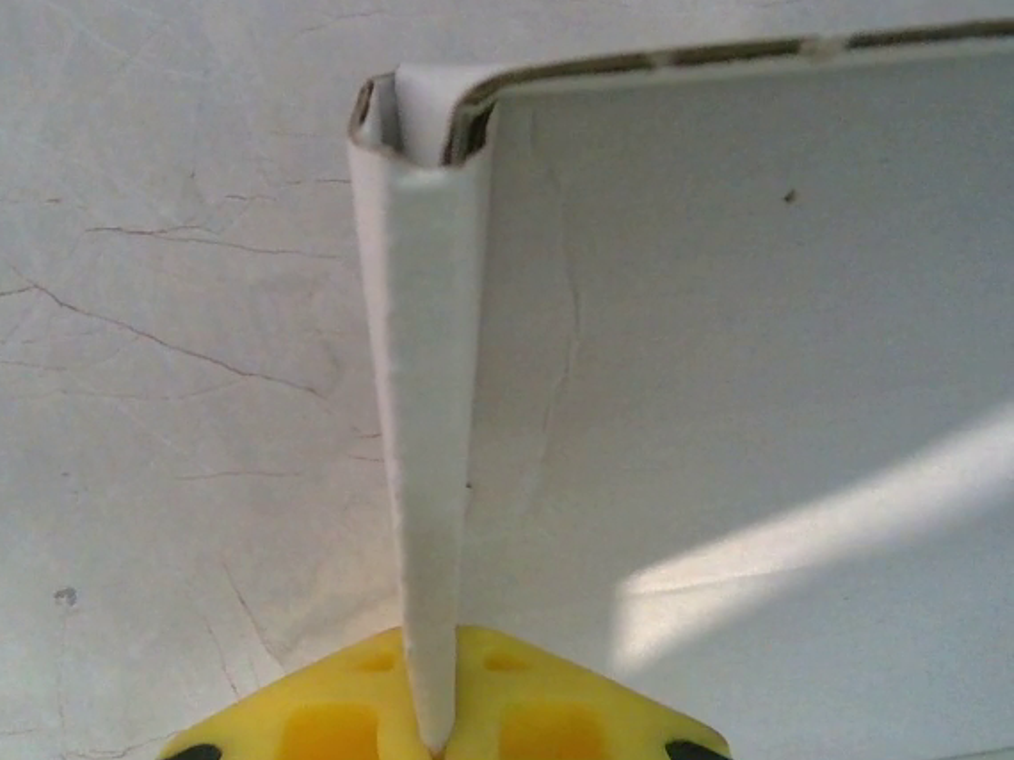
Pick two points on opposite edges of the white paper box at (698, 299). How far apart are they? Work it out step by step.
True size ≈ 13.8 cm
Edge pixels: (679, 50), (732, 742)
Size in pixels = √((732 − 679)² + (742 − 50)²) = 694 px
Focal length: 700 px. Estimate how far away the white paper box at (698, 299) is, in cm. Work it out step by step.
Distance = focal length × true size ÷ size in pixels = 700 × 13.8 ÷ 694 = 13.9 cm
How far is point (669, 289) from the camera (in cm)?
13.5
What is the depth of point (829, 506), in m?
0.136
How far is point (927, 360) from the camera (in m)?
0.137
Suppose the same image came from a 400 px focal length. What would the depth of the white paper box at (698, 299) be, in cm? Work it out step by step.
Distance = focal length × true size ÷ size in pixels = 400 × 13.8 ÷ 694 = 8.0 cm
